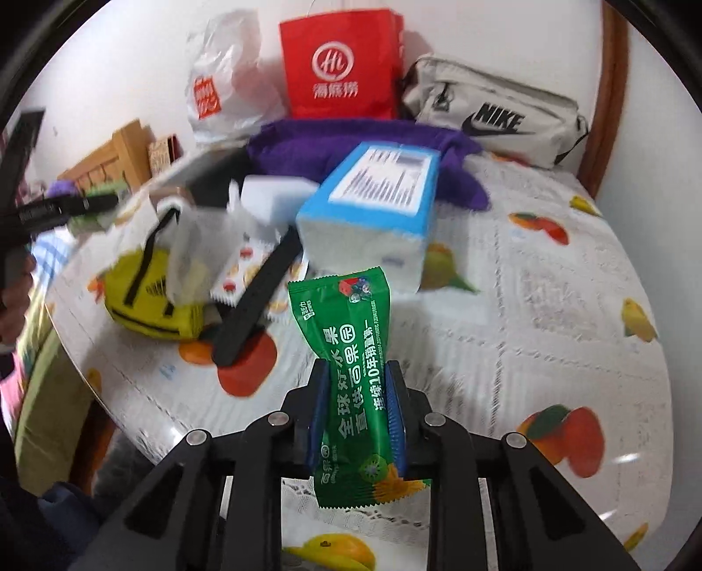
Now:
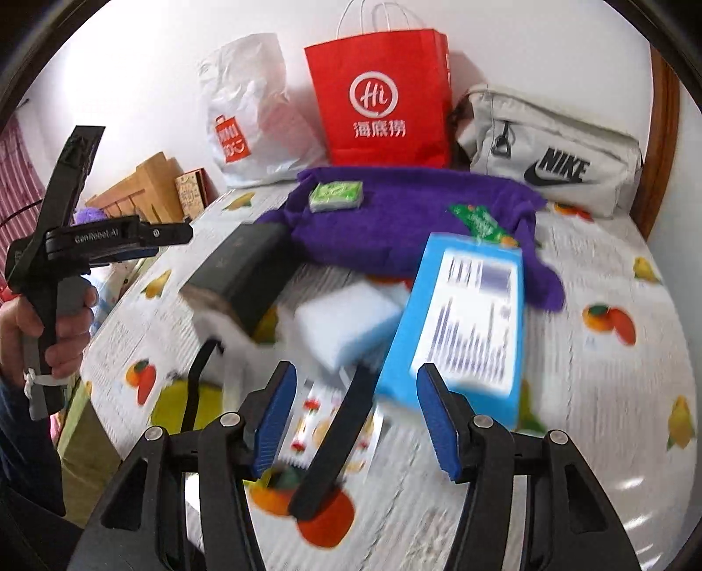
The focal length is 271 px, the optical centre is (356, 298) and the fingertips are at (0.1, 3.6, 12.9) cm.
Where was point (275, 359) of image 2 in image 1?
[220, 222]
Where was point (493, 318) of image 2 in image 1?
[403, 176]
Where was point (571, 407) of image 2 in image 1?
[500, 275]
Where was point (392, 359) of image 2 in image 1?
[314, 197]
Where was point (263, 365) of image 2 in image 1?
[210, 228]
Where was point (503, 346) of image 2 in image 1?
[410, 189]
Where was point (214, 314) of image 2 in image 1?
[175, 198]
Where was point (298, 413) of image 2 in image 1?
[233, 260]
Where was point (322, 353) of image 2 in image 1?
[260, 208]
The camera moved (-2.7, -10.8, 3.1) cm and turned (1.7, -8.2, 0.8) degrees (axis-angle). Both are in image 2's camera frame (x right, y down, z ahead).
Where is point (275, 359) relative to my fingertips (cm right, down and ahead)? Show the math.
Same point in image 1: (220, 222)
Lens distortion: too large to triangulate
Depth by eye ≈ 20.1 cm
Right of the camera ≈ -6.4 cm
Down from the camera ≈ 4.7 cm
From the fingertips = (right, down, depth) − fingertips = (-6.4, 4.7, 20.1) − (0.1, 3.6, 12.9) = (-6.5, 1.1, 7.2) cm
Between the fingers? no
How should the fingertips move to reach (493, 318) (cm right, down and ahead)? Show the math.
Same point in image 1: (403, 176)
Lens distortion: too large to triangulate
Depth by eye ≈ 16.7 cm
Right of the camera ≈ 9.3 cm
Down from the camera ≈ 1.3 cm
From the fingertips = (right, down, depth) − fingertips = (9.3, 1.3, 16.7) − (0.1, 3.6, 12.9) = (9.2, -2.3, 3.8) cm
Between the fingers? no
